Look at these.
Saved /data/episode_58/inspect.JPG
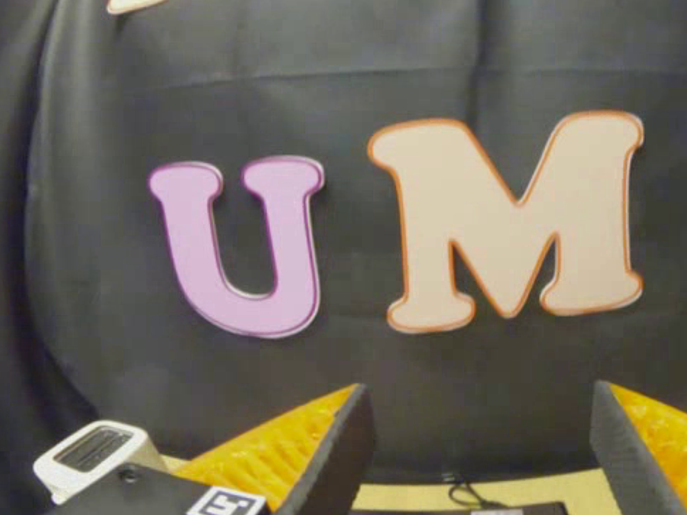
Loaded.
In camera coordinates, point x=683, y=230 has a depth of fifty centimetres.
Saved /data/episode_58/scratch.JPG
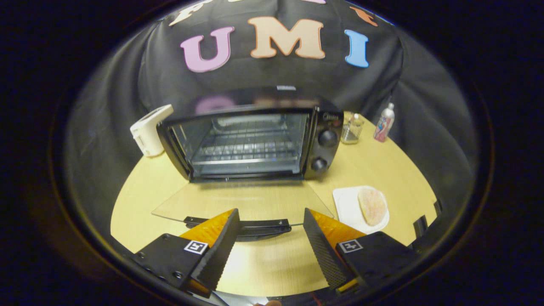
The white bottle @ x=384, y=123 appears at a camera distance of forty-one centimetres.
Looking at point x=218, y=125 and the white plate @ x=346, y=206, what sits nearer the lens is the white plate @ x=346, y=206.
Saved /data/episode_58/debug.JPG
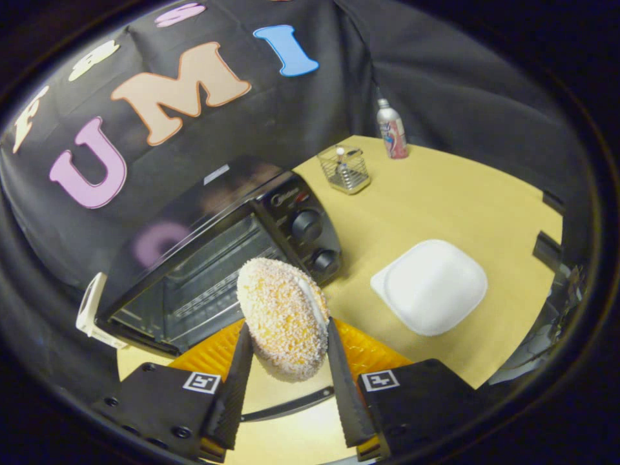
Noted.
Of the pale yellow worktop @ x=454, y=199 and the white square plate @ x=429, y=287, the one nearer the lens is the white square plate.
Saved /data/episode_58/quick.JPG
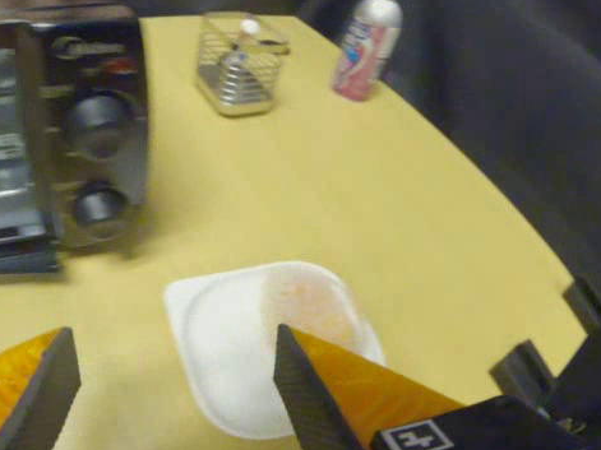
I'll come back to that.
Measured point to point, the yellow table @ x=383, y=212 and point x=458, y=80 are fifty-nine centimetres apart.
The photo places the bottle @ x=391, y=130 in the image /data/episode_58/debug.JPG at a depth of forty-four centimetres.
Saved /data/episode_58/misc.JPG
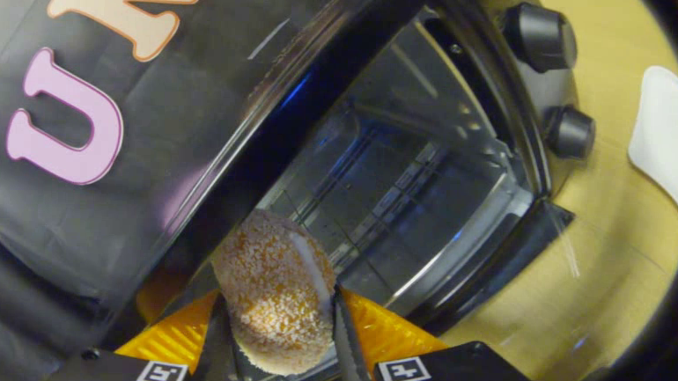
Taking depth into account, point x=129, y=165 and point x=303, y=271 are fifty-five centimetres apart.
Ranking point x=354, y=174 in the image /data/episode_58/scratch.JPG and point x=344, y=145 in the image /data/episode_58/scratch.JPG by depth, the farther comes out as point x=344, y=145 in the image /data/episode_58/scratch.JPG.
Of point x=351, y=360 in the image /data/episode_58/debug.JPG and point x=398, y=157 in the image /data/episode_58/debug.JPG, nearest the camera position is point x=351, y=360 in the image /data/episode_58/debug.JPG.
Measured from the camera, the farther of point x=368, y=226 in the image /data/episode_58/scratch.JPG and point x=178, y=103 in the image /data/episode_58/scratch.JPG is point x=178, y=103 in the image /data/episode_58/scratch.JPG.
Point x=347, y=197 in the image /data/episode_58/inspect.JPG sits sixty-one centimetres from the camera.
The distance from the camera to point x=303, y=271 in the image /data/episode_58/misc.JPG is twelve centimetres.
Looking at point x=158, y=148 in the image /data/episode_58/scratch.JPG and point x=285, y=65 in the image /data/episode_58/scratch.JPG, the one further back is point x=285, y=65 in the image /data/episode_58/scratch.JPG.
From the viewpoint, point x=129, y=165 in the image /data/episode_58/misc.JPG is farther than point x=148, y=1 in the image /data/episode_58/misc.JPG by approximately sixteen centimetres.
